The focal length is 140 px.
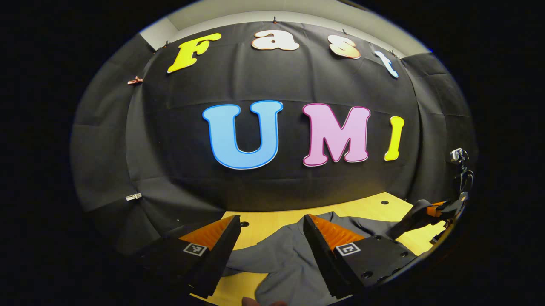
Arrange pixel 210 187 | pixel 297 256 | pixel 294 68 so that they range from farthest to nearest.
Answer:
1. pixel 210 187
2. pixel 294 68
3. pixel 297 256

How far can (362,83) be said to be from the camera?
49.2cm

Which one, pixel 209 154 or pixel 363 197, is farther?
pixel 363 197

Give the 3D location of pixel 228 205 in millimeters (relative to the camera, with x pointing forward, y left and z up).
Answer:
(677, 237, -307)

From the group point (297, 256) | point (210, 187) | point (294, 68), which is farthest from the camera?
point (210, 187)

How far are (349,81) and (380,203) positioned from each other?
2.720ft

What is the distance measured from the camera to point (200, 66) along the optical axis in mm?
437

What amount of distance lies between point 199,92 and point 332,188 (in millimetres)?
827

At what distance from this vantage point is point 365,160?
0.601 m

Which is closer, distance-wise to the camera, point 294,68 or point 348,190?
point 294,68

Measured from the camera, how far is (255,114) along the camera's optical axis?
52.5 cm

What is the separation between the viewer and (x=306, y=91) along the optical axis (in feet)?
1.690

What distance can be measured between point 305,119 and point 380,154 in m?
0.510

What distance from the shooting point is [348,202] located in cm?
70.9

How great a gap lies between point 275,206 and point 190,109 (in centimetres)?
68.5

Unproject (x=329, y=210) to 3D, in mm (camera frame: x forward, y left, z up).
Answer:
(663, -328, -348)

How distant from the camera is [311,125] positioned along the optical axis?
54.4cm

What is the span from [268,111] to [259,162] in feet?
0.794

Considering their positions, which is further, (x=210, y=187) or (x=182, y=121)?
(x=210, y=187)

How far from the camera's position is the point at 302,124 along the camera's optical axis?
550 mm

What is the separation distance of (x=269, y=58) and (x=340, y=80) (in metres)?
0.354

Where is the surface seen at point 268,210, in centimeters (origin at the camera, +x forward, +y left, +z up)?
(70.1, 1.7, -34.2)

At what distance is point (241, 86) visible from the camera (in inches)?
19.32
